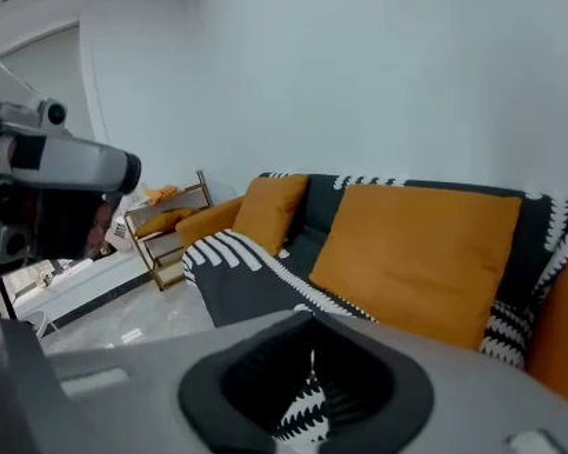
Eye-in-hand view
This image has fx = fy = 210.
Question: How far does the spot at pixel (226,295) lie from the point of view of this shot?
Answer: 74.0 cm.

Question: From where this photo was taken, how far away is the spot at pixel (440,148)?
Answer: 49.4 cm.

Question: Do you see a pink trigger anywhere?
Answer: No.

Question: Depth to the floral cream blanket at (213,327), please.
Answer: I can't spot any floral cream blanket.

